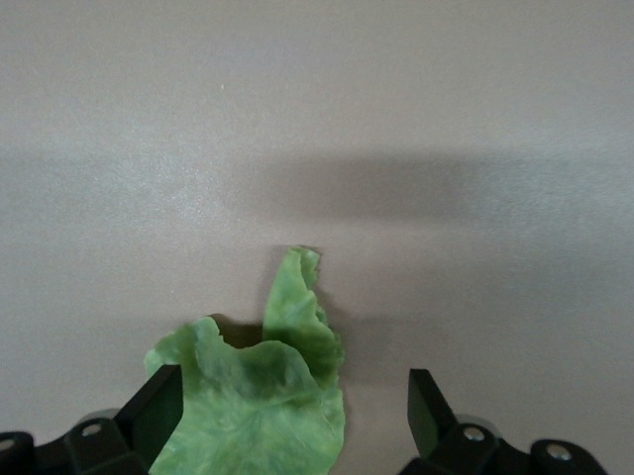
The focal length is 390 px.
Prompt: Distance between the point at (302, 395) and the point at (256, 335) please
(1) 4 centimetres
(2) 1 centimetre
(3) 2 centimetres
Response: (1)

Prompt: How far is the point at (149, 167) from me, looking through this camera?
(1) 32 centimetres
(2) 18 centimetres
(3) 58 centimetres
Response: (2)

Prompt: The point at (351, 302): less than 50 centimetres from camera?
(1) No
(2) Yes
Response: (2)

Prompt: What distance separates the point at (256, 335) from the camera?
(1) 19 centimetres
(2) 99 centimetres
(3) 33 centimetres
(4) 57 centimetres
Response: (1)

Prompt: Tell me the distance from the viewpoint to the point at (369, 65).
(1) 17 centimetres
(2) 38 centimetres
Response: (1)

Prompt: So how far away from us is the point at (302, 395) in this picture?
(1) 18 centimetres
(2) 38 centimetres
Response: (1)

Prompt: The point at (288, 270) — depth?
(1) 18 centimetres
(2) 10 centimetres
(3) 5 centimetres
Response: (1)

